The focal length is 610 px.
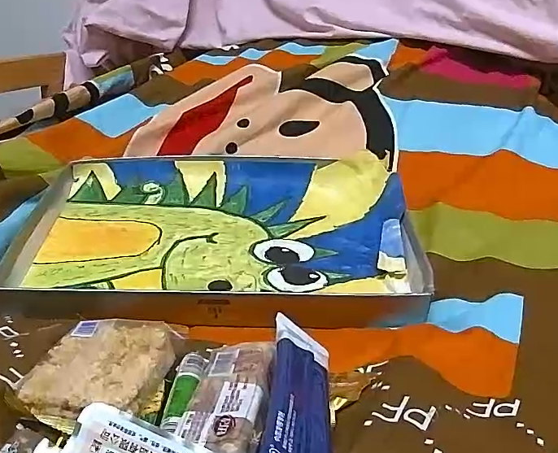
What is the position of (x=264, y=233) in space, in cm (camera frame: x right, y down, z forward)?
(-1.4, 0.6, 58.9)

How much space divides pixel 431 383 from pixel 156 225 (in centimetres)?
34.1

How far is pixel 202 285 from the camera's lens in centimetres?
50.8

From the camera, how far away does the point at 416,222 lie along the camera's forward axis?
0.597 metres

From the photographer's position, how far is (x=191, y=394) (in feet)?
1.125

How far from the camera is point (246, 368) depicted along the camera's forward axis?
0.338 metres

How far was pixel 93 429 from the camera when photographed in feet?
0.892

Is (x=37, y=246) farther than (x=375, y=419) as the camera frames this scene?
Yes

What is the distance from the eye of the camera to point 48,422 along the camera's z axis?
300mm

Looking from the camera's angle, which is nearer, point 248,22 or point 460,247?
point 460,247

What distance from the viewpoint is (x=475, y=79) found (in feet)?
2.454

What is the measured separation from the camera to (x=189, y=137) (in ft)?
2.337

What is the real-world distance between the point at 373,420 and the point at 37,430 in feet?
0.616

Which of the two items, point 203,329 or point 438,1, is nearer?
point 203,329

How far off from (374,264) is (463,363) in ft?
0.548

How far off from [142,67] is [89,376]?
73.5 centimetres

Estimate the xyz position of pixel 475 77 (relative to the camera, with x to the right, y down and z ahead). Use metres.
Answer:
(0.257, -0.201, 0.752)

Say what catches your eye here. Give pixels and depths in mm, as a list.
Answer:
- tray [215, 309]: 448 mm
